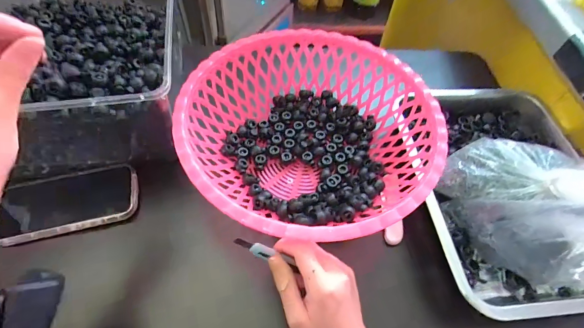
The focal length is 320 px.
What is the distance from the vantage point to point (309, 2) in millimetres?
1900

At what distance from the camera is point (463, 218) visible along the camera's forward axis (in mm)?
383

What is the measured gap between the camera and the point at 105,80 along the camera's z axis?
341 mm

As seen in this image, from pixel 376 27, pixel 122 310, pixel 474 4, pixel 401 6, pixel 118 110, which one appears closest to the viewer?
pixel 118 110

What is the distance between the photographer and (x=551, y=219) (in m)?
0.35

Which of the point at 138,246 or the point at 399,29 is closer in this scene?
the point at 138,246

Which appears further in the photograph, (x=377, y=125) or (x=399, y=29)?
(x=399, y=29)

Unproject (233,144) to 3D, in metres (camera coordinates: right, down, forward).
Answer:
(-0.079, -0.026, 0.428)

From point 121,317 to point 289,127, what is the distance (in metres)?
0.32

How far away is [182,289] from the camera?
42.9cm

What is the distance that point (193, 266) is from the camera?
1.455 ft

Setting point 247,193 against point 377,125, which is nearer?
point 247,193

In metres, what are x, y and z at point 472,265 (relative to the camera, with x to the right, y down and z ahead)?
(0.207, 0.116, 0.365)

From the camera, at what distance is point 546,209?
13.85 inches

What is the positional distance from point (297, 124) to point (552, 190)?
0.31 meters

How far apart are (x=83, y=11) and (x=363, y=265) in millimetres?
558

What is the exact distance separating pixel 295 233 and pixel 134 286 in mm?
254

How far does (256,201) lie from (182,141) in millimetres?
106

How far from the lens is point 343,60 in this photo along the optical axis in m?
0.47

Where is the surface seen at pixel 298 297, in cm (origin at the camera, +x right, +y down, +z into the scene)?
(0.6, 12.1, 28.7)

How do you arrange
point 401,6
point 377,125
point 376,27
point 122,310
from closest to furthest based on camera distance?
1. point 122,310
2. point 377,125
3. point 401,6
4. point 376,27

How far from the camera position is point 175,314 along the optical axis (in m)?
0.42

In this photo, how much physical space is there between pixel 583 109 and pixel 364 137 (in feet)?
0.95
